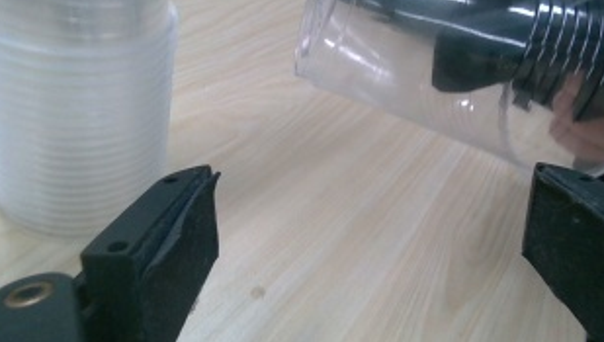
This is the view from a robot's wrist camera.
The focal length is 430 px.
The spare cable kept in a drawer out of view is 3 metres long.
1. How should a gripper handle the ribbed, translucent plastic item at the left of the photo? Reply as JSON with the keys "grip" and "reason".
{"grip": "gentle, even pressure on both sides", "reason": "thin plastic could be crushed or the layers could slip apart"}
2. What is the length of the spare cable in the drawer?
The spare cable is 3 metres long.
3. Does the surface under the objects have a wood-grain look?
Yes, it does
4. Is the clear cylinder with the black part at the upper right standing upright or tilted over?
Tilted over
5. what's the real distance pixel (432, 219) to the cup @ (493, 53)
Roughly is fine. Write numbers in words.
Sixteen centimetres
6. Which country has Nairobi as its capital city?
Kenya
7. The cup @ (493, 53) — depth? Roughly is fine. Write numbers in words.
Twelve centimetres
